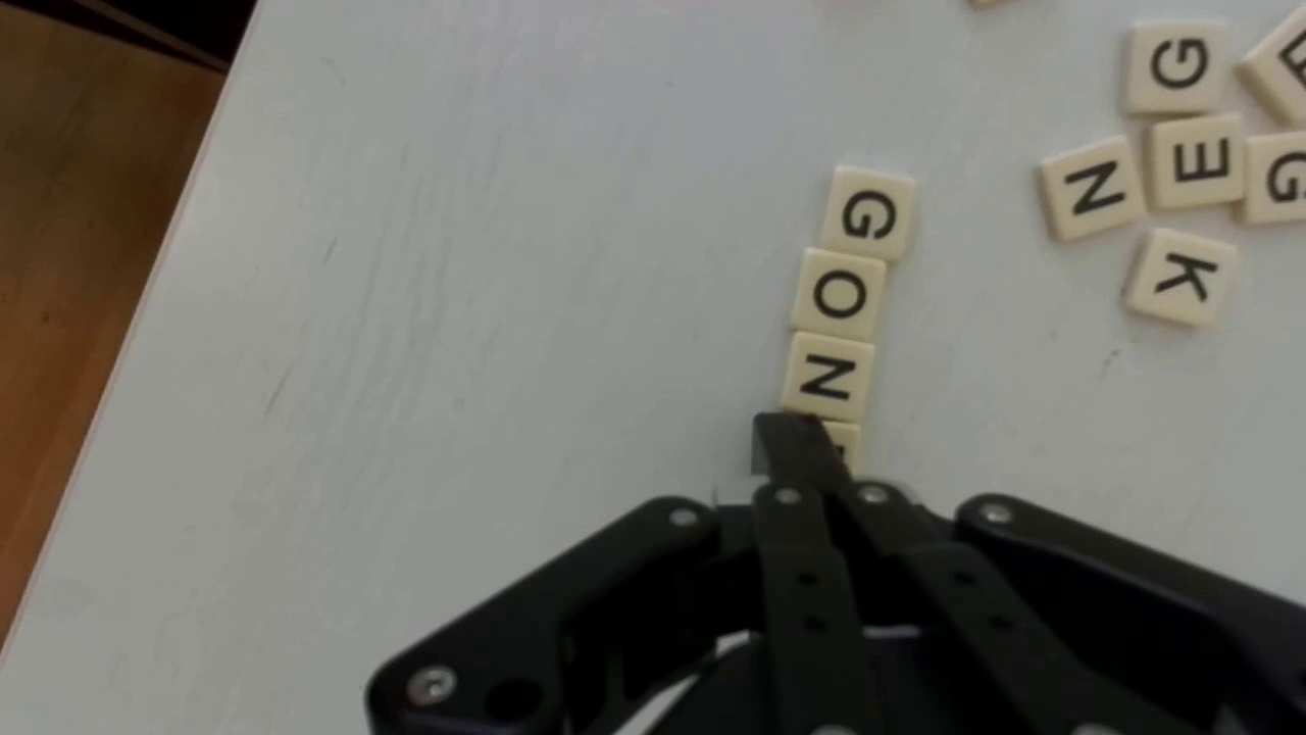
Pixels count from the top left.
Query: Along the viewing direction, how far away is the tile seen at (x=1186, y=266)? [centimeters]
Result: 16.6 cm
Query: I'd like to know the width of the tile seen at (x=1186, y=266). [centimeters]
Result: 2.0 cm
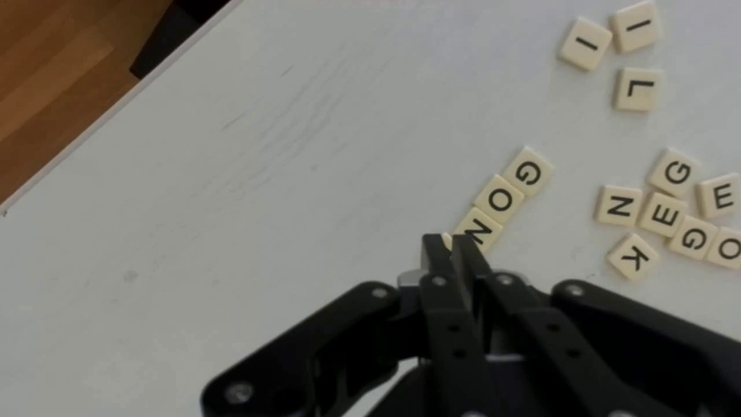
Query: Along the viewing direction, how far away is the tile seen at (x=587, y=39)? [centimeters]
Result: 19.4 cm
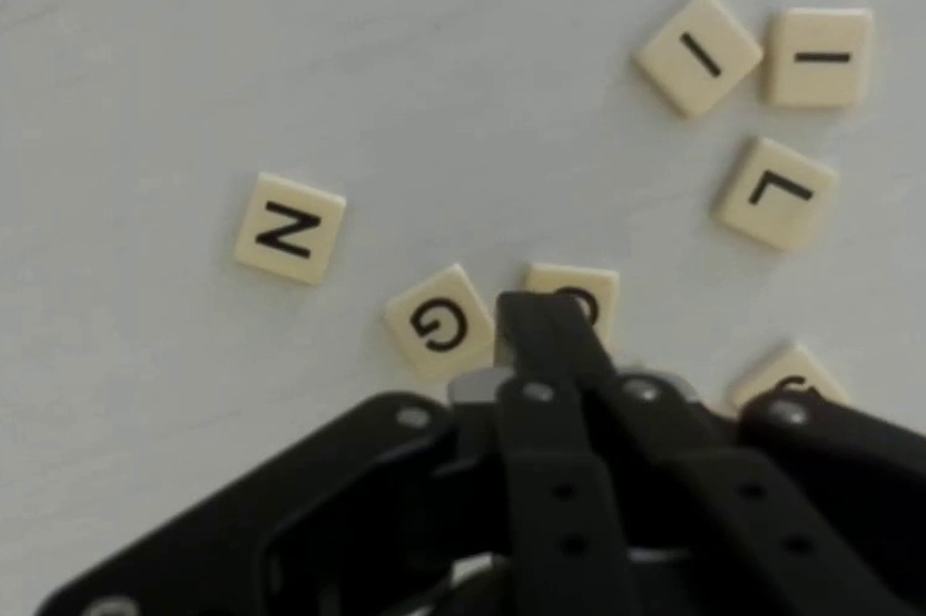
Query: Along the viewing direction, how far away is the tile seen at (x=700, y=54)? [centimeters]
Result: 17.4 cm
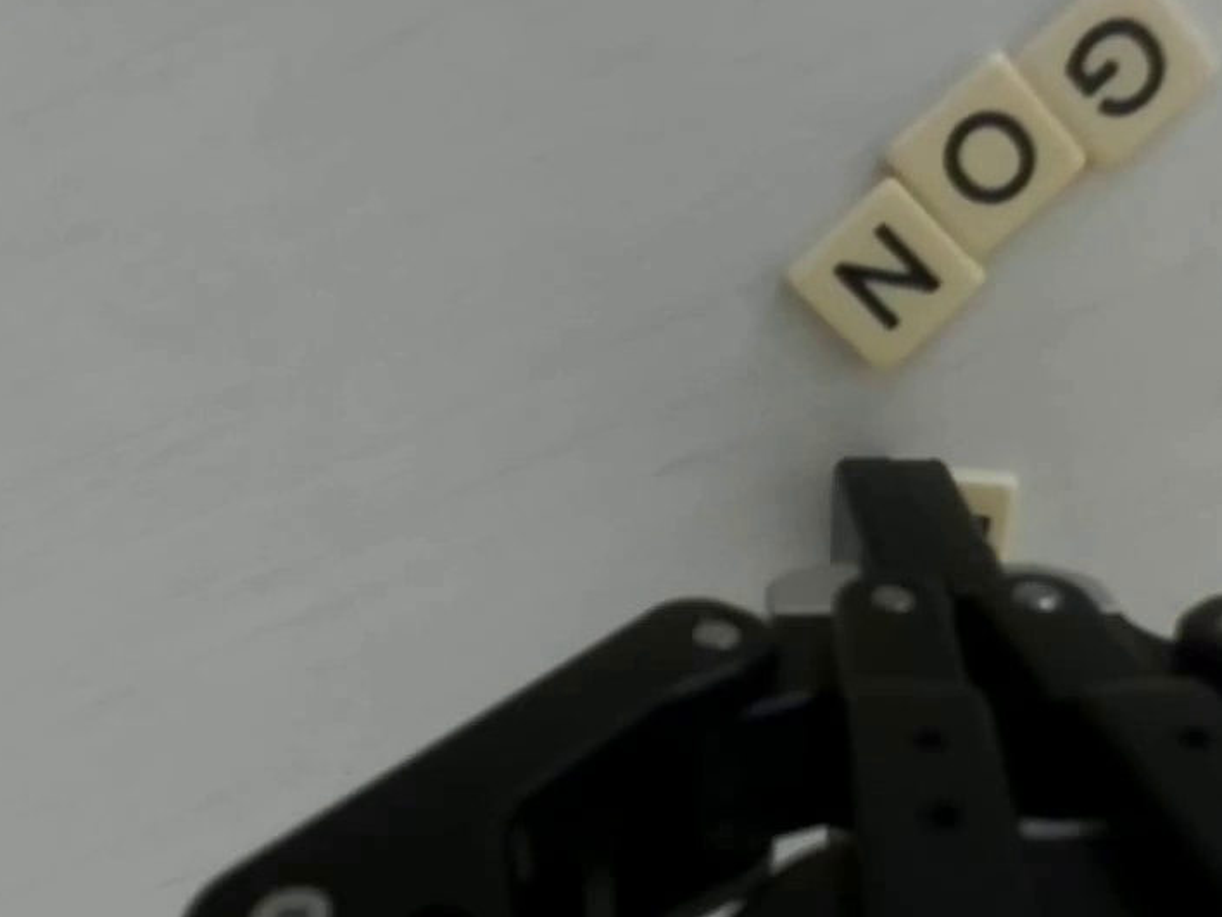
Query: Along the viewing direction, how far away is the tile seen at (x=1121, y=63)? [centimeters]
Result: 15.5 cm
